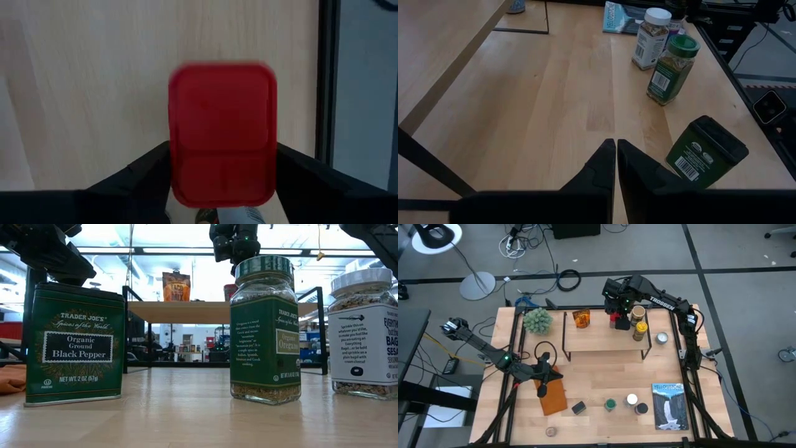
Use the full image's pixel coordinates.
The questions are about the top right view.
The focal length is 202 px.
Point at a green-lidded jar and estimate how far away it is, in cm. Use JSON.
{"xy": [671, 68], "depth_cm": 29.7}
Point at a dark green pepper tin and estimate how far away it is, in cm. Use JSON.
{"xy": [706, 153], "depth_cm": 21.4}
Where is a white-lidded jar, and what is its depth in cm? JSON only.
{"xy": [649, 37], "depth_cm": 36.0}
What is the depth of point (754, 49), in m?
2.180
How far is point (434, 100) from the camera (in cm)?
13.8
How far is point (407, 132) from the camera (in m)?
0.118
